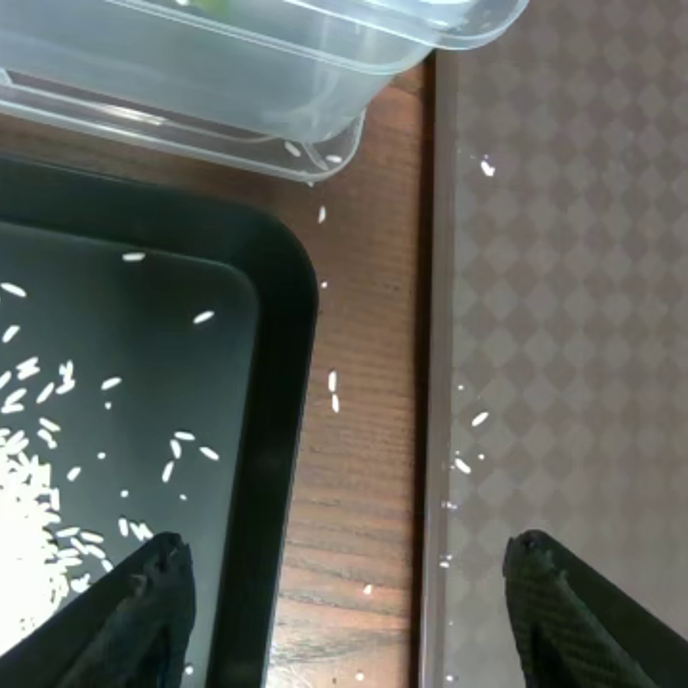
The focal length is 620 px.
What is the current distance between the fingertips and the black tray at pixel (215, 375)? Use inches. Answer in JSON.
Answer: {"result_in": 4.7}
